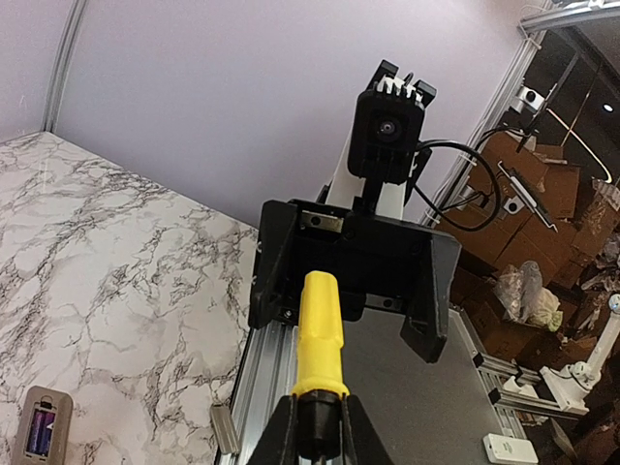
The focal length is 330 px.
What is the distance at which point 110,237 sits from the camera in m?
0.470

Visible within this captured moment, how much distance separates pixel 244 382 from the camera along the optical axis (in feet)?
1.241

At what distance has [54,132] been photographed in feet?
2.207

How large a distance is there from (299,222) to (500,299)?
1.986 meters

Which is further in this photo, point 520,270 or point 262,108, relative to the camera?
point 520,270

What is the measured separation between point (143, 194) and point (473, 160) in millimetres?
731

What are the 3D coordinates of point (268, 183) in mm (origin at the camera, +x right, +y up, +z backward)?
(-107, 127, -729)

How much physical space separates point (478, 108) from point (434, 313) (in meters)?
0.673

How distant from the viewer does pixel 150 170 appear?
0.722 meters

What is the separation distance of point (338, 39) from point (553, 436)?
3.840 ft

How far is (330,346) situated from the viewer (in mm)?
109

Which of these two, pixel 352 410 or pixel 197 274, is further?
pixel 197 274

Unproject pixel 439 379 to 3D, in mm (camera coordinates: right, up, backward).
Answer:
(234, -265, -554)

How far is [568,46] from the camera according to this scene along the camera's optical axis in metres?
1.826

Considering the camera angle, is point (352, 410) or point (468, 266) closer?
point (352, 410)

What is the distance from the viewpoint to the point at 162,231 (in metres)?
0.557

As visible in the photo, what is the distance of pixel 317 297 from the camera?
0.135 metres
